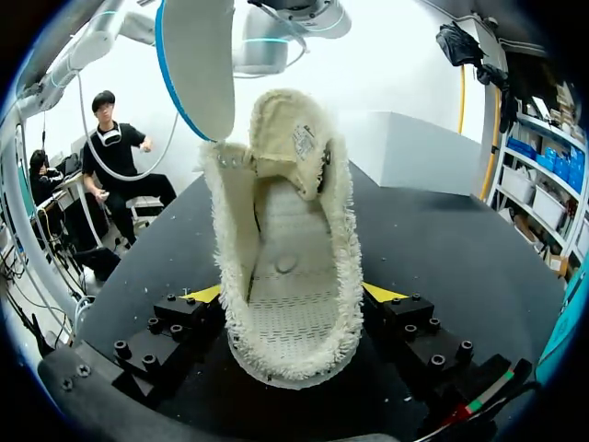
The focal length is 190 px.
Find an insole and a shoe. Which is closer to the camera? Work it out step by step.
Insole: at (293, 304), depth ~ 11.5 cm
Shoe: at (287, 257), depth ~ 14.8 cm
Depths: 11.5 < 14.8
Closer to the camera: insole
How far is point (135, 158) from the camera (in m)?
1.390
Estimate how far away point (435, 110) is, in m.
1.193
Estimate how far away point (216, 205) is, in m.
0.105
